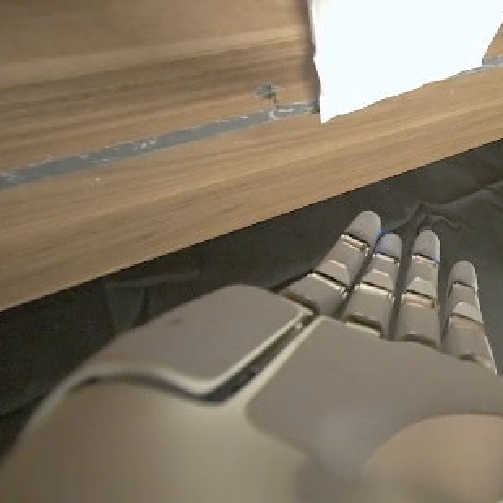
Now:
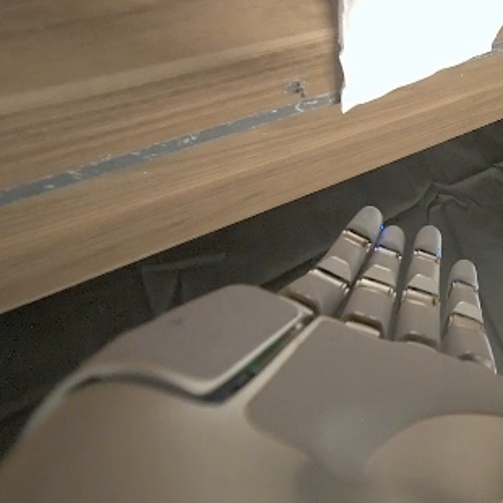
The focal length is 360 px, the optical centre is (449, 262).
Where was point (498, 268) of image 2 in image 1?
[490, 291]
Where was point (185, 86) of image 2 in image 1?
[135, 82]
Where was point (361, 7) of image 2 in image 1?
[336, 2]
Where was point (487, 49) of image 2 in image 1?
[478, 64]
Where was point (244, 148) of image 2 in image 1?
[213, 157]
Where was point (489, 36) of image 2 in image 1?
[479, 50]
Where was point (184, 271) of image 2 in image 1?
[152, 289]
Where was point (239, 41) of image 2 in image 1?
[194, 33]
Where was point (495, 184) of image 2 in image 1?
[487, 205]
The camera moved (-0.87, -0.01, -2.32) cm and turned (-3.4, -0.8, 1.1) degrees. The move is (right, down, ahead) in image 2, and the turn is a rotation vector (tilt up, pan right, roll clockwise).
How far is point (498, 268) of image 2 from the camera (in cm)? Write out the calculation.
Match in image 1: (490, 291)
Lens distortion: small
Corrected for the turn = (490, 291) rotated by (3.4, 0.8, -1.1) degrees = (495, 269)
Parallax in x = 495 - 498 = -3 px, too small to triangulate
Depth by eye ≈ 60.7 cm
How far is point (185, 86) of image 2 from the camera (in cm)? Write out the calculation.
Match in image 1: (135, 82)
Lens distortion: small, but non-square pixels can throw off triangulation
Depth by eye ≈ 19.5 cm
